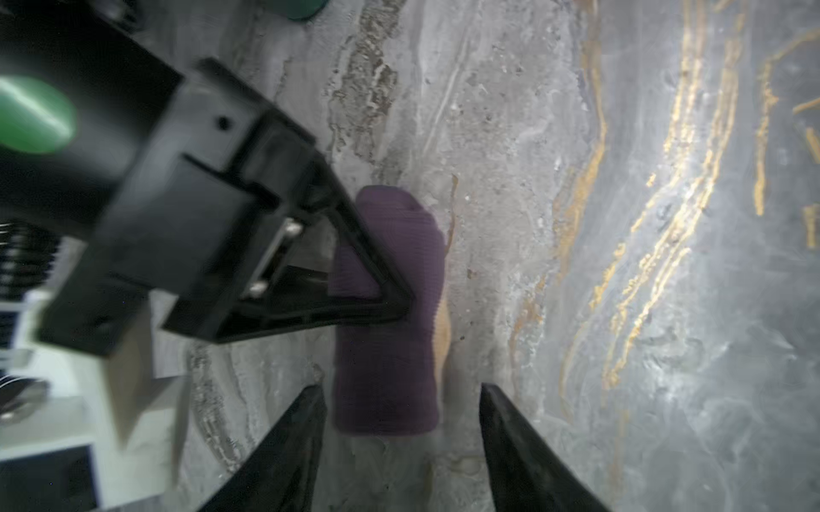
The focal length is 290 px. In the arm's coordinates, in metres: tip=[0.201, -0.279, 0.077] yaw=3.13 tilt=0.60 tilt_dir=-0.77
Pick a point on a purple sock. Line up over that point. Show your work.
Purple sock: pixel (390, 354)
Spot straight below the gripper: (458, 333)
Error right in the picture: about -0.021 m
Error up in the picture: about 0.001 m
Picture right, in the arm's axes = (cos(yaw), sin(yaw)) = (cos(3.13), sin(3.13)) = (-1.000, 0.012)
Picture up, in the arm's axes = (-sin(yaw), cos(yaw)) = (-0.012, -1.000)
Move = error right * picture right + error up * picture up = -0.021 * (-1.000, 0.012) + 0.001 * (-0.012, -1.000) = (0.021, -0.001) m
New position = tip + move = (0.201, -0.279) + (0.021, -0.001) = (0.222, -0.280) m
Length of the move = sqrt(0.021^2 + (-0.001)^2) = 0.021 m
Already lined up (within 0.02 m)? 0.021 >= 0.02, so no
